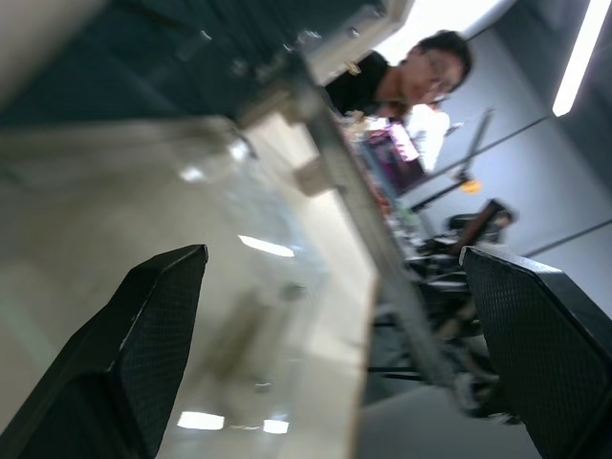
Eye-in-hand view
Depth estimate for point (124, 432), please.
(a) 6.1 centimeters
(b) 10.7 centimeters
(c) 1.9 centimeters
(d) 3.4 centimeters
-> a
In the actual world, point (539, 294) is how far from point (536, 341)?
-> 0.9 centimeters
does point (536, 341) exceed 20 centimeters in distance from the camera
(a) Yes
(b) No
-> b
